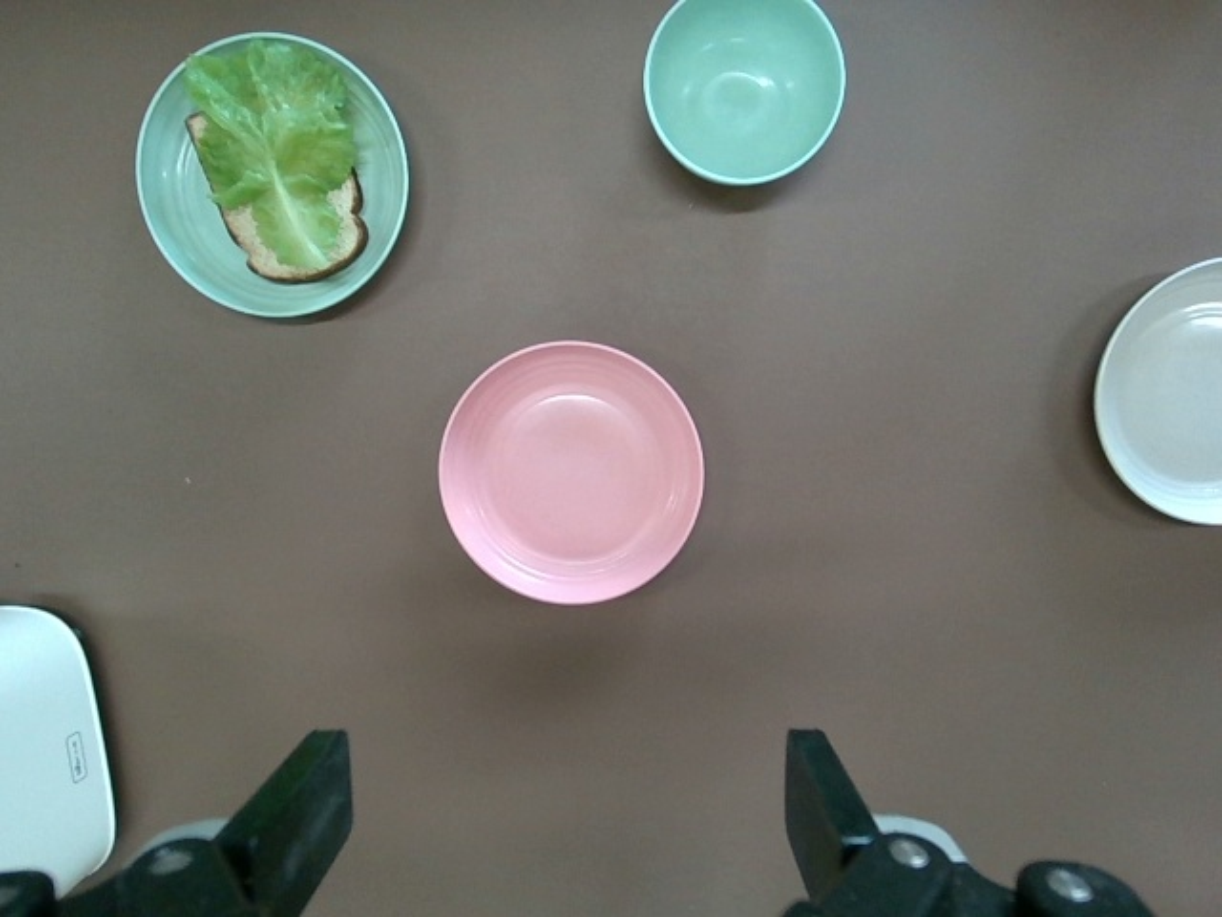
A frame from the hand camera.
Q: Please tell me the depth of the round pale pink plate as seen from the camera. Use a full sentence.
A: In camera coordinates, the round pale pink plate has a depth of 22.4 in.
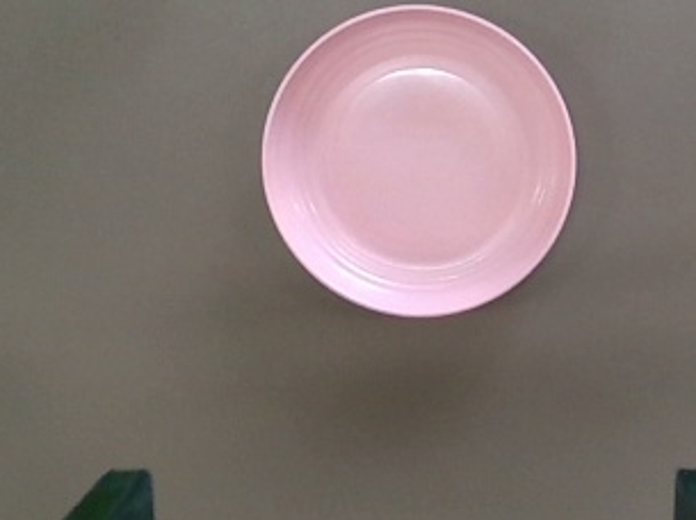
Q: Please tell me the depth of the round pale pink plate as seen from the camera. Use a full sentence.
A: In camera coordinates, the round pale pink plate has a depth of 22.7 in.
